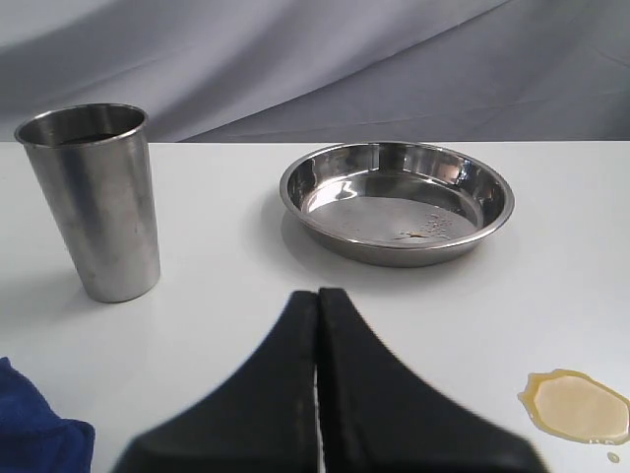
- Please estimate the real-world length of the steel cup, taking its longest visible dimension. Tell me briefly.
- Approximately 15.5 centimetres.
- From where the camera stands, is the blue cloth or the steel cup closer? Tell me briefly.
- That's the blue cloth.
